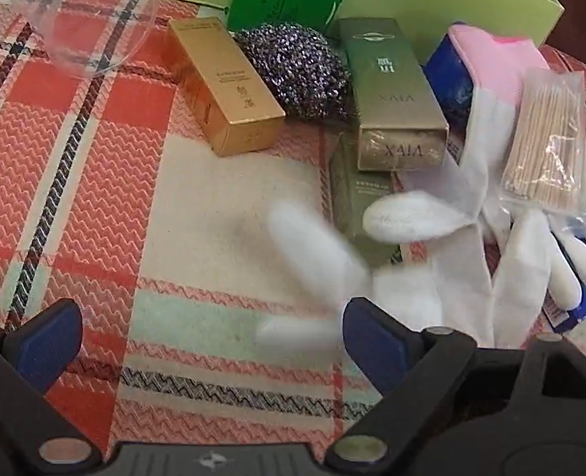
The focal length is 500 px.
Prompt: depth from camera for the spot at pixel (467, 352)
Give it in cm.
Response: The camera is 9.6 centimetres from the spot at pixel (467, 352).

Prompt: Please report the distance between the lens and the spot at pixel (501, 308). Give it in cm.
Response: About 21.1 centimetres.

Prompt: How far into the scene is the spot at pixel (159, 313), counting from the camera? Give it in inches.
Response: About 7.1 inches.

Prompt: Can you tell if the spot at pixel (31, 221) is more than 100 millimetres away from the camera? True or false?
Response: True.

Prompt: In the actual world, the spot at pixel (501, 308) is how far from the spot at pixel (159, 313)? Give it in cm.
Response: 14.7 centimetres

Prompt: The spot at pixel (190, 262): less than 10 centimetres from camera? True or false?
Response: False.

